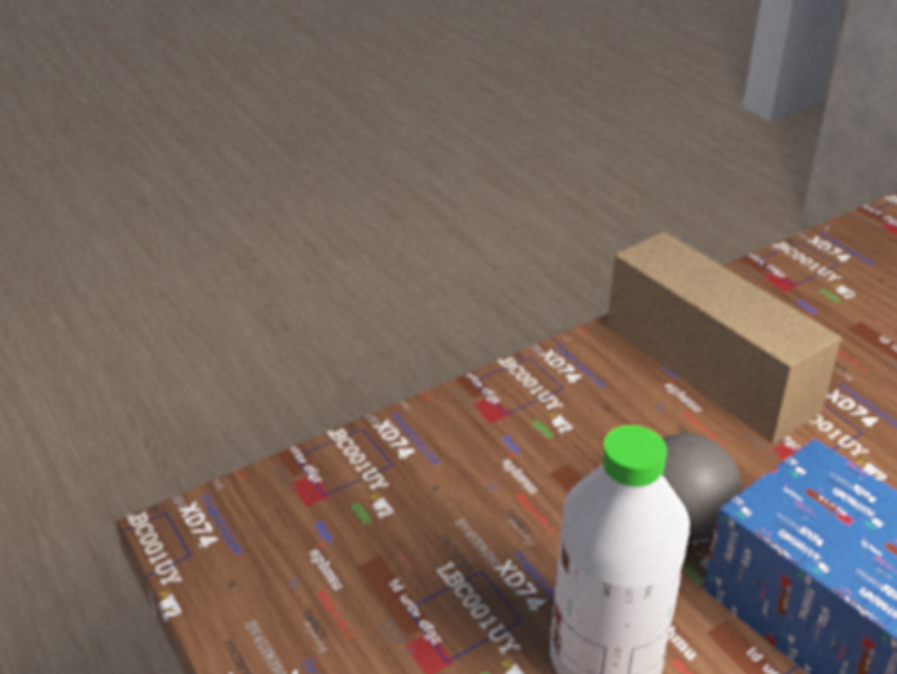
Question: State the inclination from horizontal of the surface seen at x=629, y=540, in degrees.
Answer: 60°.

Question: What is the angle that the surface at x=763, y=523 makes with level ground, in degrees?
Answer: 1°.

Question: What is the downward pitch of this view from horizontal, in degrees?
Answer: 39°.

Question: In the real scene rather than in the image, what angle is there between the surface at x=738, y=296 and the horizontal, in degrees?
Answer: 0°.

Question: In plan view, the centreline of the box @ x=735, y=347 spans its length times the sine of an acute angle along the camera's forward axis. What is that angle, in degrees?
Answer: 53°.

